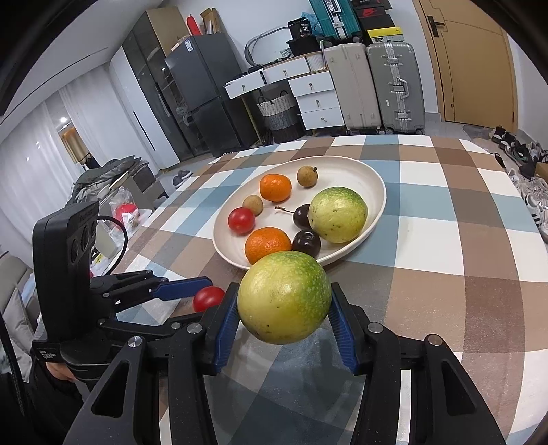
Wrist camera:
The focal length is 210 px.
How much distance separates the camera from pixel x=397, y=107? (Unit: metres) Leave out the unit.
1.083
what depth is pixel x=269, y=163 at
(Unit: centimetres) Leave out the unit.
37.6
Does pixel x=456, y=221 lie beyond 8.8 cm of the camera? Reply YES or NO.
YES
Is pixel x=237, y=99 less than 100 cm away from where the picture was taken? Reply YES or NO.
NO
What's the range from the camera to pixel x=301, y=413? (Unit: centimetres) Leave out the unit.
9.5
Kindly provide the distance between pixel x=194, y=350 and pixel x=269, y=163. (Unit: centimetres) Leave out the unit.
36.0
